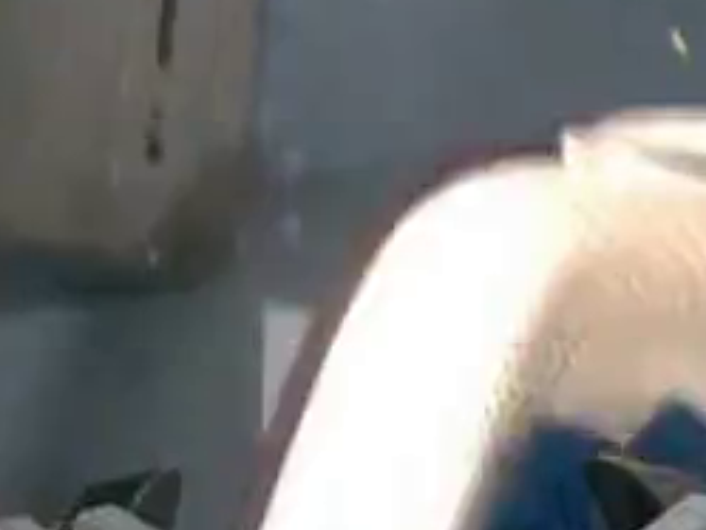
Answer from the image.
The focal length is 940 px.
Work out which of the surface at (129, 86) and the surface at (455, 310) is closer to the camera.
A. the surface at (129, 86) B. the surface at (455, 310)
B. the surface at (455, 310)
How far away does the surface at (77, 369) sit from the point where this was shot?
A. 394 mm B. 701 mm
B. 701 mm
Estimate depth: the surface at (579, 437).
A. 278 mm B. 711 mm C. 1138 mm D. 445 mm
D. 445 mm
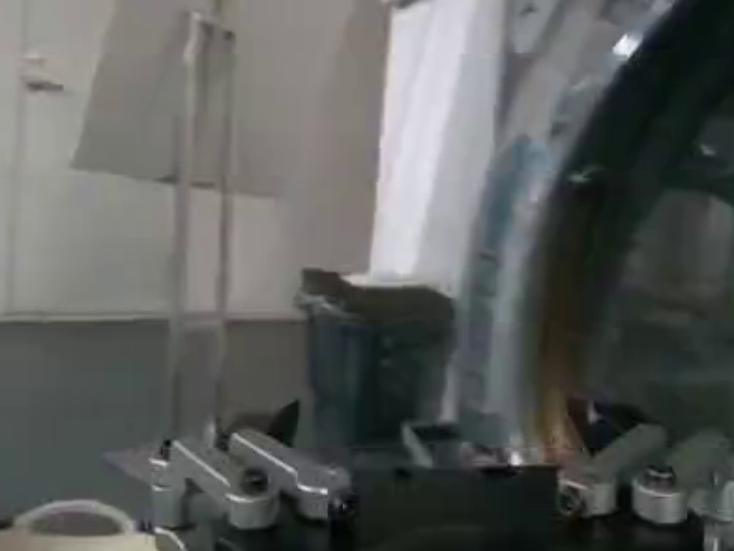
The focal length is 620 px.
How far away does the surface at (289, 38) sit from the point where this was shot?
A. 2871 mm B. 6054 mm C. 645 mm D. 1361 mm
D. 1361 mm
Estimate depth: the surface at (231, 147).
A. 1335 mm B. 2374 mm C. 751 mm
A. 1335 mm
